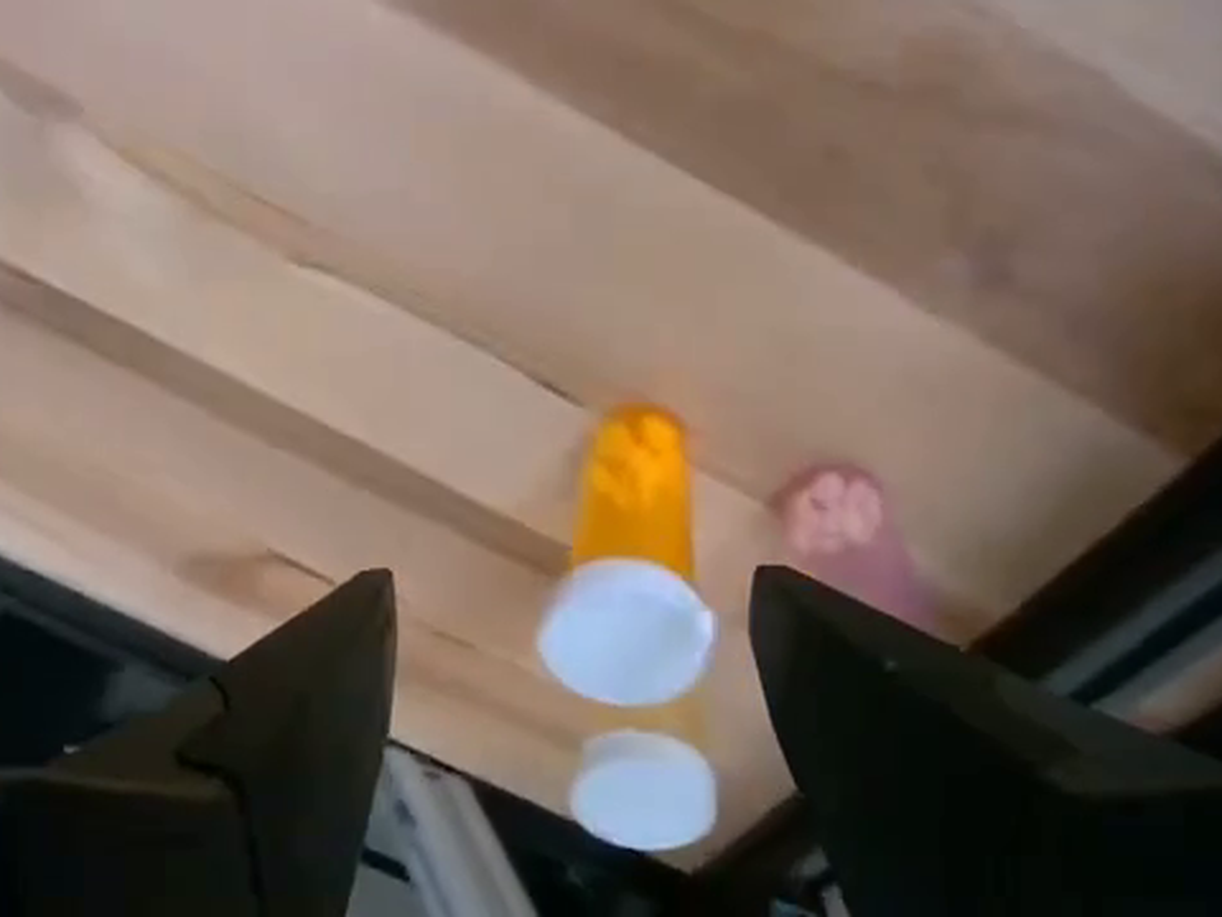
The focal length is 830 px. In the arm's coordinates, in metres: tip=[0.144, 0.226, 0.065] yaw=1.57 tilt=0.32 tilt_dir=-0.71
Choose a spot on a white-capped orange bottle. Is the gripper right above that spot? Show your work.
White-capped orange bottle: pixel (630, 627)
Spot straight below the gripper: (638, 352)
Error right in the image ≈ 0.006 m
Error up in the image ≈ -0.020 m
Image right, in the arm's axes = (cos(yaw), sin(yaw)) = (cos(1.57), sin(1.57)) = (0.001, 1.000)
Image up, in the arm's axes = (-sin(yaw), cos(yaw)) = (-1.000, 0.001)
Move = error right × image right + error up × image up = 0.006 × (0.001, 1.000) + (-0.020) × (-1.000, 0.001) = (0.020, 0.006) m
Target = tip + move = (0.144, 0.226) + (0.020, 0.006) = (0.164, 0.232) m
Length of the move = √(0.020² + 0.006²) = 0.021 m
Lined up (within 0.02 m)? 0.021 ≥ 0.02, so no
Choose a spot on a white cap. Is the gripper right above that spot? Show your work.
White cap: pixel (647, 780)
Spot straight below the gripper: (638, 352)
Error right in the image ≈ 0.012 m
Error up in the image ≈ -0.051 m
Image right, in the arm's axes = (cos(yaw), sin(yaw)) = (cos(1.57), sin(1.57)) = (0.001, 1.000)
Image up, in the arm's axes = (-sin(yaw), cos(yaw)) = (-1.000, 0.001)
Move = error right × image right + error up × image up = 0.012 × (0.001, 1.000) + (-0.051) × (-1.000, 0.001) = (0.051, 0.012) m
Target = tip + move = (0.144, 0.226) + (0.051, 0.012) = (0.195, 0.238) m
Length of the move = √(0.051² + 0.012²) = 0.052 m
Lined up (within 0.02 m)? 0.052 ≥ 0.02, so no
